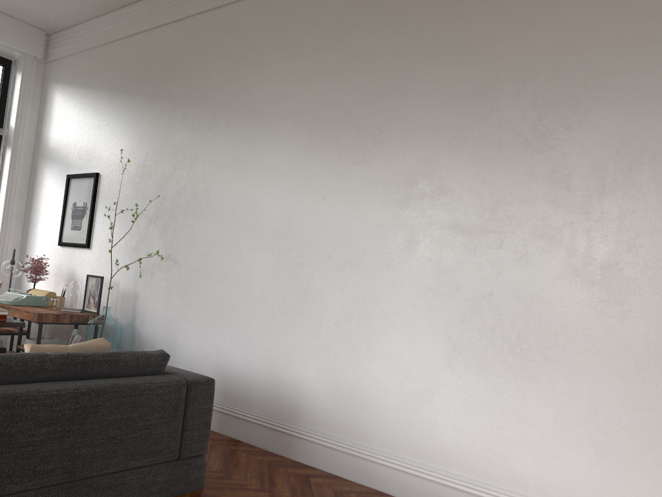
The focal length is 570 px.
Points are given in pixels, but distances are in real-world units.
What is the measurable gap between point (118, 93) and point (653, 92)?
16.7ft

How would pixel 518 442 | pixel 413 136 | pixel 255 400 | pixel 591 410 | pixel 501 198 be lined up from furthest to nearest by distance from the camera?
pixel 255 400 > pixel 413 136 > pixel 501 198 > pixel 518 442 > pixel 591 410

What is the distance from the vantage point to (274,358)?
4.34 metres

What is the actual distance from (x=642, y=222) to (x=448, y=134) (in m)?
1.26

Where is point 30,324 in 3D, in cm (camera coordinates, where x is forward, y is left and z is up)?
(634, 332, -70)

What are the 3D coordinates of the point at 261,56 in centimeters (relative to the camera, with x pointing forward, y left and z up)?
(478, 58, 170)

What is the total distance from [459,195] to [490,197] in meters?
0.20

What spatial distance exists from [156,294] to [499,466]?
3414mm

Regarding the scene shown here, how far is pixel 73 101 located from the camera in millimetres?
6654

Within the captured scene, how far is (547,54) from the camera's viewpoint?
330cm

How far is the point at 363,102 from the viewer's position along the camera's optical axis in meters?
4.08

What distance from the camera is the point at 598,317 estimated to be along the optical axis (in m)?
2.99

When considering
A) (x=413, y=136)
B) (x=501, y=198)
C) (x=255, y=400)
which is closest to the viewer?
(x=501, y=198)

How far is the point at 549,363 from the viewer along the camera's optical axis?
3.12 meters

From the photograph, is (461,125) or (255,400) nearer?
(461,125)

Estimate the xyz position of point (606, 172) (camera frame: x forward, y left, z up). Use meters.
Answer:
(3.04, -1.46, 0.47)

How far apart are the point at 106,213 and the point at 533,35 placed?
4.47 m

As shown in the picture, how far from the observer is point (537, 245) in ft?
10.6

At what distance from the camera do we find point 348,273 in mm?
3997

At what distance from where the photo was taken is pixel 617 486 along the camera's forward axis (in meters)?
2.86

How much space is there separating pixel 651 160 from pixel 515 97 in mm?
853

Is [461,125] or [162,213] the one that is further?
[162,213]

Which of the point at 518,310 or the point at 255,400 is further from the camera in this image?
the point at 255,400
